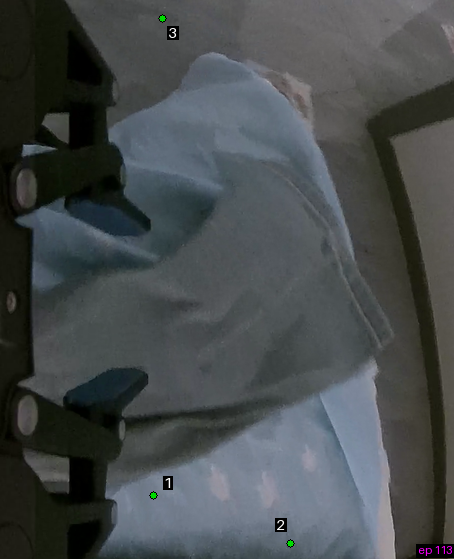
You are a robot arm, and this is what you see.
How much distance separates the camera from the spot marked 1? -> 317 mm
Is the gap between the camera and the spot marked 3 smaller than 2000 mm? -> Yes
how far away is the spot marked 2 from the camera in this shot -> 345 mm
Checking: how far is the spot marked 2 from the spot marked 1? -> 167 mm
